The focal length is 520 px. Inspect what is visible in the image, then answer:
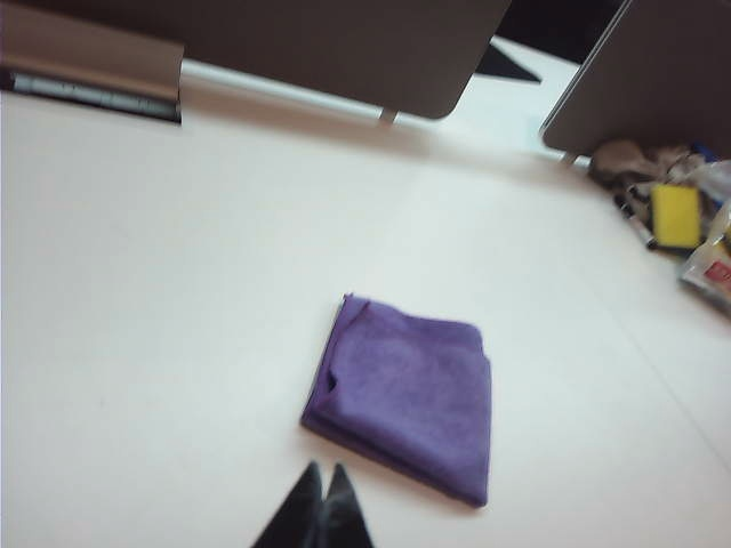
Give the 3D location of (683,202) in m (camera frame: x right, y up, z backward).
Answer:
(0.515, 0.122, -0.871)

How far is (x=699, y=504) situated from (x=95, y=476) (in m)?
0.505

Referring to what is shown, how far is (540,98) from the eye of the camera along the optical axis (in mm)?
1249

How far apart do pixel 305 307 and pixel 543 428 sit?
24.3cm

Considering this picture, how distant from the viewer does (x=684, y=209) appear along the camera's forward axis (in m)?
0.868

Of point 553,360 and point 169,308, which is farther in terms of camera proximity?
point 553,360

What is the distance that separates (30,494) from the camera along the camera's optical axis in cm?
28.8

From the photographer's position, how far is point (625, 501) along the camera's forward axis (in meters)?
0.449

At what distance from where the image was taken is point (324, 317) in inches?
18.52

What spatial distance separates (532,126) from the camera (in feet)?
3.544

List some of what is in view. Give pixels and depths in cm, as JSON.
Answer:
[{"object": "yellow sponge", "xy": [676, 216], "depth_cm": 86.5}, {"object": "cloth", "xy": [406, 394], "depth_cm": 42.6}]

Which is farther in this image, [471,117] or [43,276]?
[471,117]

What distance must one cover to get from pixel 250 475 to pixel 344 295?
0.624 ft

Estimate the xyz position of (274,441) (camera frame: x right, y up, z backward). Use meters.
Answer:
(-0.071, -0.117, -0.366)

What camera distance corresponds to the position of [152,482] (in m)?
0.317

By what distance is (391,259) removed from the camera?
571 mm

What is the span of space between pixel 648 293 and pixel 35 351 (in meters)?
0.733
